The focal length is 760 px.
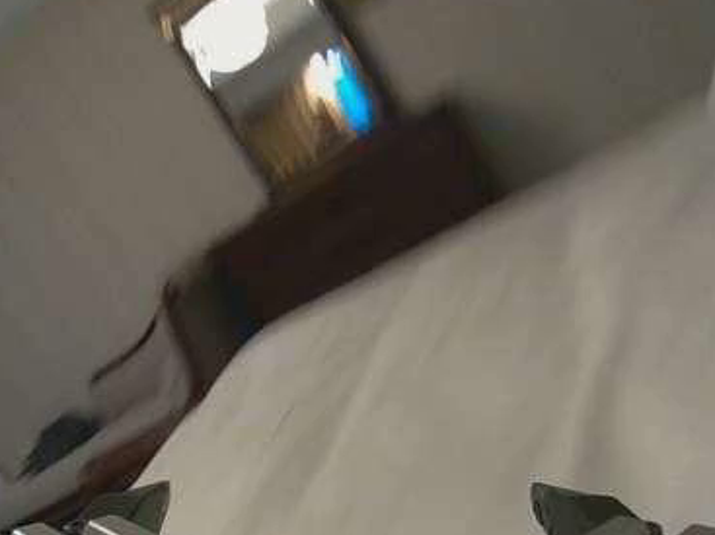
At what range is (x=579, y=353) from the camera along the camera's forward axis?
0.61 m

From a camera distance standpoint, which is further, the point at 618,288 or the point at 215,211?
the point at 215,211

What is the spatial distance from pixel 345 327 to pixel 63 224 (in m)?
2.94

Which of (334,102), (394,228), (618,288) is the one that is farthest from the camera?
(334,102)

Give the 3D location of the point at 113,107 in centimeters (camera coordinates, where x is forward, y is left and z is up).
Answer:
(357.6, 114.5, 74.7)

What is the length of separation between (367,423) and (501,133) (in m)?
2.73

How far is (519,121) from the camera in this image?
3.30m

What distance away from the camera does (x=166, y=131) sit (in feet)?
11.68

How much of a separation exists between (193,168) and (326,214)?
2.925ft

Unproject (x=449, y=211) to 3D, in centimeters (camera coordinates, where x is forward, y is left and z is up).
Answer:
(293.5, -34.3, 20.9)

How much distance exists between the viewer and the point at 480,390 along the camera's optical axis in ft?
2.19

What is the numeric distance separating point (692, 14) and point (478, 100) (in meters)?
0.86

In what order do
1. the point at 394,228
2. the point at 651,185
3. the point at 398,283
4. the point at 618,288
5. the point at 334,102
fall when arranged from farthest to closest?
the point at 334,102, the point at 394,228, the point at 398,283, the point at 651,185, the point at 618,288

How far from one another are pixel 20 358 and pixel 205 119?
5.548ft

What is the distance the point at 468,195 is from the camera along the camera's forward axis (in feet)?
9.55

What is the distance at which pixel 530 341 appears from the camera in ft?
2.30

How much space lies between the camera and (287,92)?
134.01 inches

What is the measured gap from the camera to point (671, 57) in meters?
3.14

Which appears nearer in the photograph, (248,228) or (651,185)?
(651,185)

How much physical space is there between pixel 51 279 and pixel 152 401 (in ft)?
3.04

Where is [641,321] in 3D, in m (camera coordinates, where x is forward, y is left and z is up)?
(0.579, -0.212, -0.042)

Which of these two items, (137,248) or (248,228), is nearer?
(248,228)

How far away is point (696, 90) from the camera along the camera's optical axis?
123.55 inches
